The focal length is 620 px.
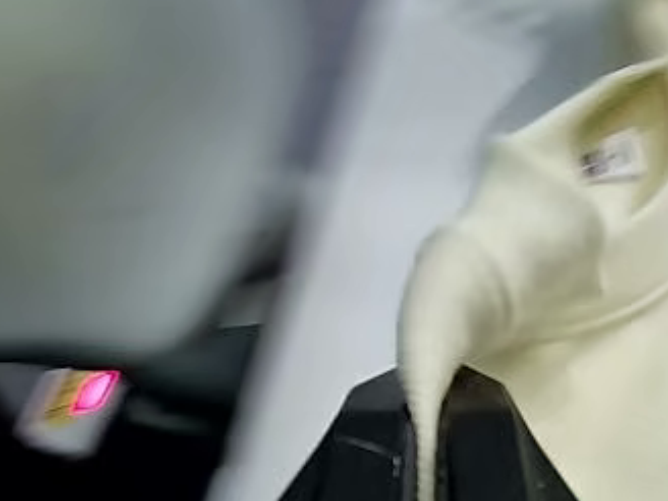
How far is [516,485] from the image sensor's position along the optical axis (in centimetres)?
5.9

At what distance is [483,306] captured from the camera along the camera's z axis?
0.086m

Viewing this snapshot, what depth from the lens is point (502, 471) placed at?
0.201 ft

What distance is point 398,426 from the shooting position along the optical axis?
68mm
